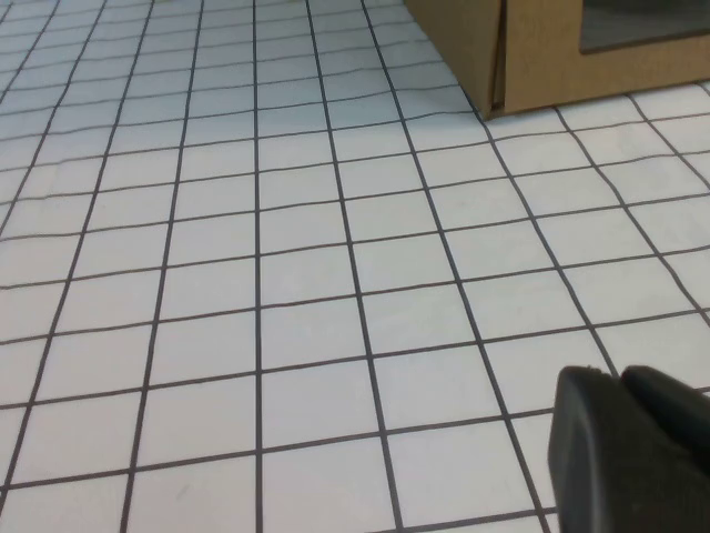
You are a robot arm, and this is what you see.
- depth of the spot at pixel (442, 374)
A. 39 cm
B. 28 cm
- B. 28 cm
- Could you work out the distance between the spot at pixel (114, 252) and the spot at pixel (366, 178)?
A. 21 cm
B. 31 cm
C. 14 cm
- C. 14 cm
- How far back from the lens is the spot at pixel (99, 401)?
A. 9 cm
B. 29 cm
C. 5 cm
D. 16 cm
- B. 29 cm
- Is the spot at pixel (366, 178) out past 20 cm from the camera?
A. Yes
B. No
- A. Yes
